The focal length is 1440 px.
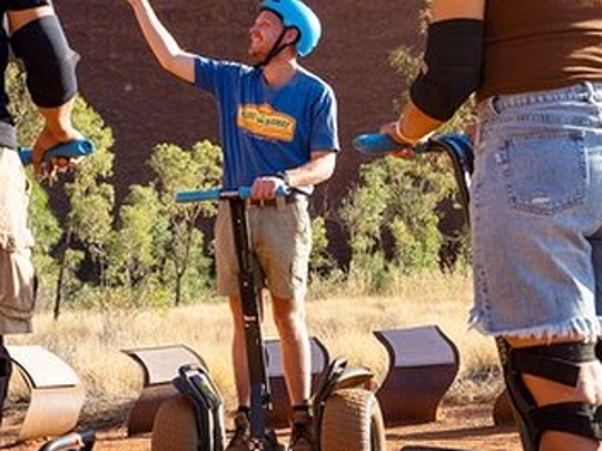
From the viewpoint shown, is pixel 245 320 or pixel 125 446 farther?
pixel 125 446

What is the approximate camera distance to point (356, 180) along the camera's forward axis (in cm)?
4409

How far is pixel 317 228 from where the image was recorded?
34662 millimetres

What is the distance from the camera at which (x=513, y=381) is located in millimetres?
3567

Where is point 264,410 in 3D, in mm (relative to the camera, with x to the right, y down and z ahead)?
(-180, 895, 7024)

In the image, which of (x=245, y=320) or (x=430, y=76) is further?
(x=245, y=320)

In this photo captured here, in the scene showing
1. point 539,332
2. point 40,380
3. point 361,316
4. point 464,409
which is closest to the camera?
point 539,332

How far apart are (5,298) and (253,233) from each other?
11.2ft

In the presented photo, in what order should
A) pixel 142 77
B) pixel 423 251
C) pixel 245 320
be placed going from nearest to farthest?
pixel 245 320, pixel 423 251, pixel 142 77

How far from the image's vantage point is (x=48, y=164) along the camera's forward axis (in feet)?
13.8

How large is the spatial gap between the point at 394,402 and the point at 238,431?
13.4 feet

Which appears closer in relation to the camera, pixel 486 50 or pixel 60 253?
pixel 486 50

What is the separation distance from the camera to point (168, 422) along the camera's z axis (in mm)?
7052

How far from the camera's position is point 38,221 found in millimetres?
29094

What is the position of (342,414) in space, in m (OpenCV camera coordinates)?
(0.19, 0.89, 6.86)

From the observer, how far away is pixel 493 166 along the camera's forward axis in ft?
11.8

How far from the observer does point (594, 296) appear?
139 inches

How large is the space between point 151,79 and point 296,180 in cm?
4001

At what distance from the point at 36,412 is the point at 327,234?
1336 inches

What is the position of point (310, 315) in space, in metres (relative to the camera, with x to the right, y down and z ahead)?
(0.12, 1.18, 19.21)

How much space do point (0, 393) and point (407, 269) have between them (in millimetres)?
29032

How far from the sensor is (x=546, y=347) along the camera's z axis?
349 cm

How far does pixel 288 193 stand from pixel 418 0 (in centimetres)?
4335
